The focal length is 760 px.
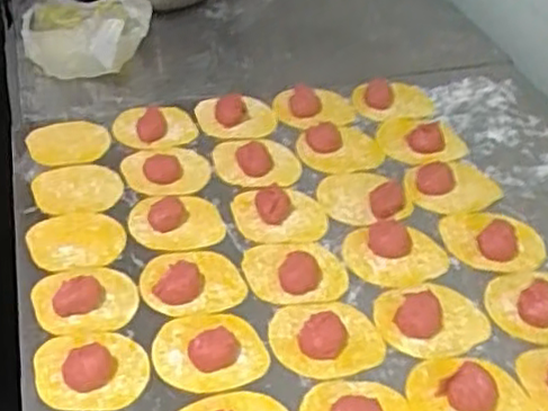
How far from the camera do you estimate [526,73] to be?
92.0 cm

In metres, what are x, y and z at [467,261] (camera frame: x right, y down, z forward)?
(0.167, 0.049, 0.697)

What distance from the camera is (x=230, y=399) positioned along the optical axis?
571mm

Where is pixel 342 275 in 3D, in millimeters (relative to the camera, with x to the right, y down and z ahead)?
(58, 60, 678)

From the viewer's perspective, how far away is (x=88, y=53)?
0.82m

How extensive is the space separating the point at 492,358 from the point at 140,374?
0.27m

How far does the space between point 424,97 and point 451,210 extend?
0.17m

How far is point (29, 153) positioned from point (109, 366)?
0.948 ft

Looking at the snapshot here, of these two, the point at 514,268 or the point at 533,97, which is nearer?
the point at 514,268

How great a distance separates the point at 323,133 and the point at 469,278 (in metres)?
0.22

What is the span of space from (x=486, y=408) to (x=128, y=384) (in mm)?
262

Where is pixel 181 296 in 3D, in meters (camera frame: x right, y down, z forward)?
(-0.078, 0.077, 0.639)

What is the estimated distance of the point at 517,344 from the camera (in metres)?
0.64

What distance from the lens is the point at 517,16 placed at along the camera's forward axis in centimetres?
98.2

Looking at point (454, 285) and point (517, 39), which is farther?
point (517, 39)

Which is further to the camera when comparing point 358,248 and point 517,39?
point 517,39

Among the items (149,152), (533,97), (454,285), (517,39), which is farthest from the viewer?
(517,39)

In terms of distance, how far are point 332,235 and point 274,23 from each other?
0.40 metres

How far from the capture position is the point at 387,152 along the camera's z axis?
799 mm

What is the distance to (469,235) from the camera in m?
0.72

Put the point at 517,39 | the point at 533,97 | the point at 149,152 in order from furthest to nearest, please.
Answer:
the point at 517,39 > the point at 533,97 > the point at 149,152

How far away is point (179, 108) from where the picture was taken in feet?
2.73

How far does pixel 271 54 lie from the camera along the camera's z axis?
0.94 metres
